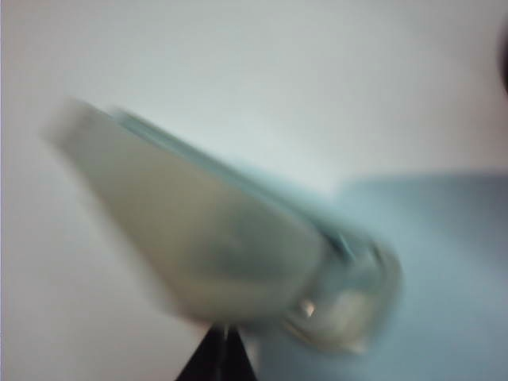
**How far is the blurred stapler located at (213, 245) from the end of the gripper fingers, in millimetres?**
Approx. 49 mm

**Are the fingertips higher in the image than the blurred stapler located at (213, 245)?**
No

